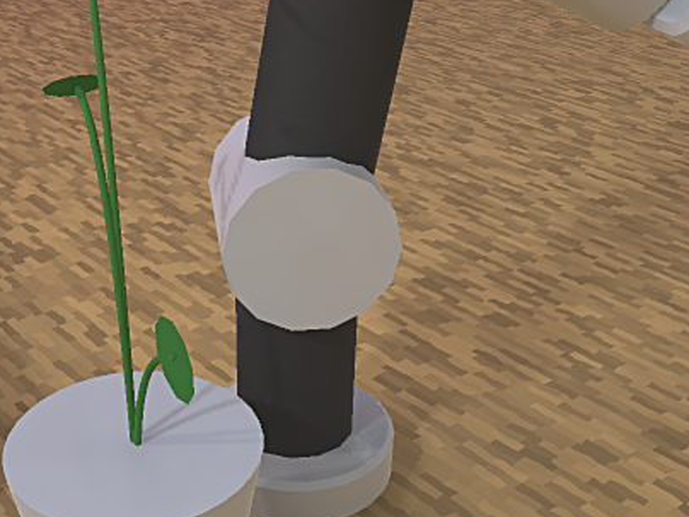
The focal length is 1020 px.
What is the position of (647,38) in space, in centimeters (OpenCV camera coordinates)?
(49.3, -35.9, 171.5)

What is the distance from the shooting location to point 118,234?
475 mm

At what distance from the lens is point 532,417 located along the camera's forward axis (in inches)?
29.53

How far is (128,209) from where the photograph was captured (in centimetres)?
105.0

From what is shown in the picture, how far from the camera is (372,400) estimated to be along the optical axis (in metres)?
0.70

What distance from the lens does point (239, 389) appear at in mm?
646

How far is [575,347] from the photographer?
0.84 meters

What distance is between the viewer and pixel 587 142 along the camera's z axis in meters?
1.27

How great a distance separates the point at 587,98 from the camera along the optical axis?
1.42 meters

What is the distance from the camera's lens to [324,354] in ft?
2.00
